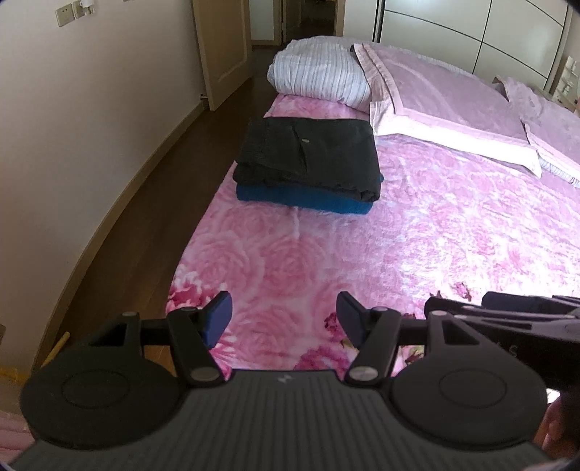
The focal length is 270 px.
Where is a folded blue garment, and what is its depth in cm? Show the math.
Position in the image: (305, 197)
Edge pixels: (236, 188), (372, 206)
Apparent size = √((372 - 236)² + (206 - 188)²) = 137 px
Physical size ≈ 28.8 cm
Depth = focal length × physical size / apparent size = 270 × 28.8 / 137 = 56.8 cm
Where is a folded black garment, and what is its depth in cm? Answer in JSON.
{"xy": [307, 156], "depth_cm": 50.1}
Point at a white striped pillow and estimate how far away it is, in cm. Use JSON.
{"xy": [318, 76], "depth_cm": 79.1}
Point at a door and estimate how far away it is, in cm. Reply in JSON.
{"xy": [221, 47], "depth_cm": 154.2}
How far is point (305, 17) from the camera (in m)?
3.023
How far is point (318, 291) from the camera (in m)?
0.475
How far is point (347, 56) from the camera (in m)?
0.845
